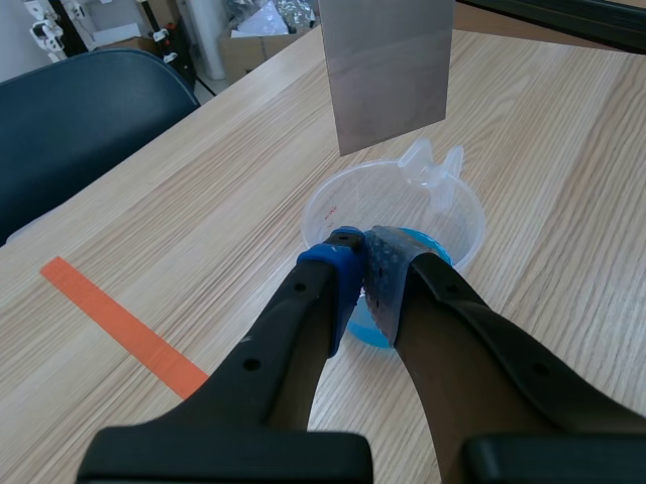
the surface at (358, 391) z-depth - 234 mm
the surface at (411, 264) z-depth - 98 mm
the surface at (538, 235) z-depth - 292 mm
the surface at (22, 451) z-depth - 236 mm
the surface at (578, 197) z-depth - 311 mm
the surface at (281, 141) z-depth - 411 mm
